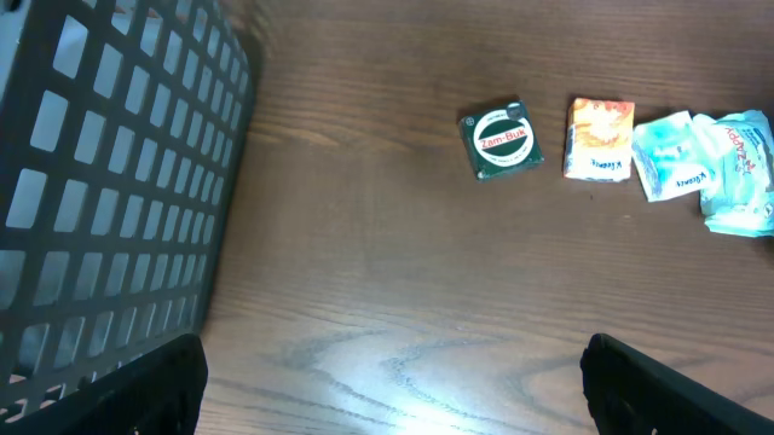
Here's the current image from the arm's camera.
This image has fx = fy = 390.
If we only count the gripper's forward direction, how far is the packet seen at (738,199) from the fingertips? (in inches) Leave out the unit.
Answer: 10
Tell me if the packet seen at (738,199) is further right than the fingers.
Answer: yes
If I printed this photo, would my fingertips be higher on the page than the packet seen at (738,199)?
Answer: no
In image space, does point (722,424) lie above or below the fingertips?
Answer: below
